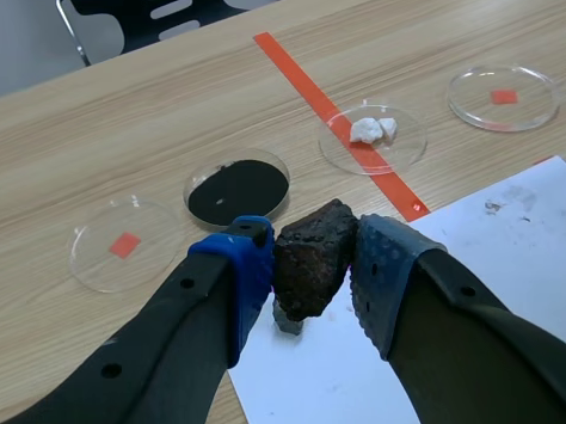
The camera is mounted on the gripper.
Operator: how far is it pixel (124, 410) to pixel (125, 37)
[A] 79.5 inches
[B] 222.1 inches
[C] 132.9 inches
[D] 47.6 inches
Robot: D
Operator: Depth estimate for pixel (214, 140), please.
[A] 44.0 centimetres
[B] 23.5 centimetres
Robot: A
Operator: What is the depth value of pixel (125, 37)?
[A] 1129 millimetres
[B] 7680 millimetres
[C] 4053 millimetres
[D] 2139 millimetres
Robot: A
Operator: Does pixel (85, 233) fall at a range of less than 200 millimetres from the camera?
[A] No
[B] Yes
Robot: A
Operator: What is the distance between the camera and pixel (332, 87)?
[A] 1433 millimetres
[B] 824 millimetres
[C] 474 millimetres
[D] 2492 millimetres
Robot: C
